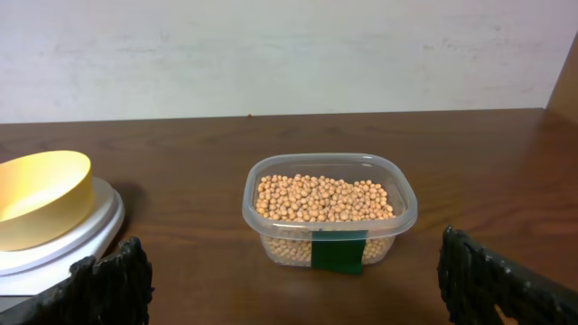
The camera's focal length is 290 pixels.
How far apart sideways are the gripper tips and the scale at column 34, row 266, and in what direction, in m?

Laterally, the scale at column 34, row 266 lies away from the gripper tips by 0.235 m left.

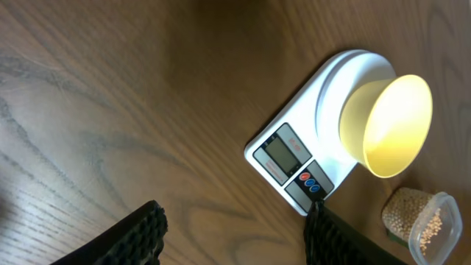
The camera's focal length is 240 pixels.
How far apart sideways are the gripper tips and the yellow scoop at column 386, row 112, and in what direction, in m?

Laterally, the yellow scoop at column 386, row 112 lies away from the gripper tips by 0.191 m right.

